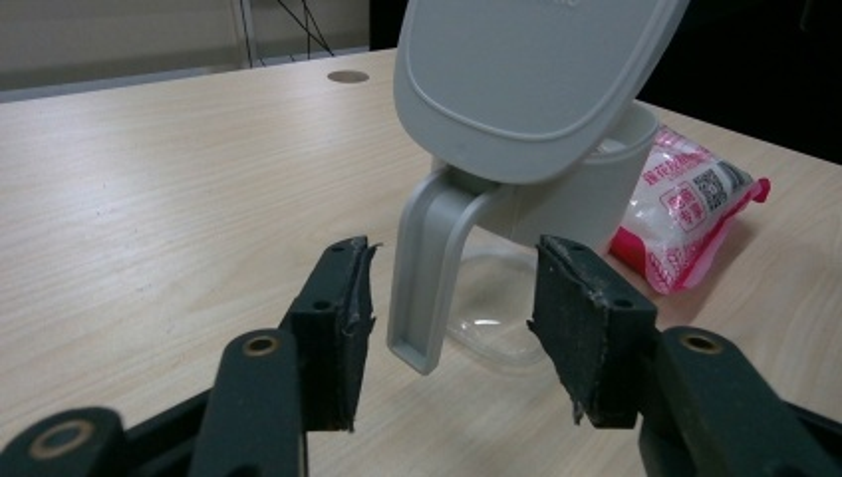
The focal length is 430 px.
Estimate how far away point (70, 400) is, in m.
0.167
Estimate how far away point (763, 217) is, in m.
0.309
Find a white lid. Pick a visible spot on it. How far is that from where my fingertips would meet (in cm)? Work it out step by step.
Where the fingertips would meet: at (458, 267), depth ≈ 11.4 cm
White lid: at (521, 72), depth ≈ 10.9 cm
Forward = object depth - fingertip depth = 10.9 - 11.4 = -0.5 cm
Right of the fingertips ≈ 1.6 cm
Down from the fingertips ≈ -4.9 cm
Distance = √(forward² + right² + down²) = √((-0.5)² + 1.6² + (-4.9)²) = 5.2 cm
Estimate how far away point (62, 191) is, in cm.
27.9
